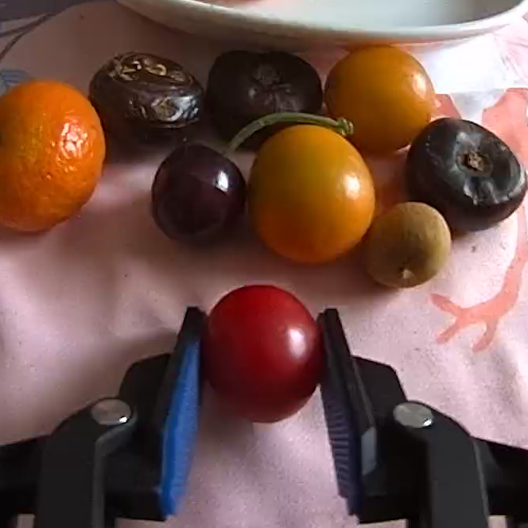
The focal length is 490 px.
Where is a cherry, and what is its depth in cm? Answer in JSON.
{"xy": [198, 192], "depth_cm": 12.8}
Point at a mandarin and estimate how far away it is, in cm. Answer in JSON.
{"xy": [37, 155], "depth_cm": 12.2}
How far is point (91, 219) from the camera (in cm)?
14.5
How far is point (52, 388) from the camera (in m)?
0.114
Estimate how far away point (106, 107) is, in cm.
14.4
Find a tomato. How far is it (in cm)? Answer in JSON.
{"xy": [264, 351], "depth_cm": 10.1}
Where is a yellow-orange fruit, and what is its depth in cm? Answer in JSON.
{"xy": [312, 195], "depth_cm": 12.4}
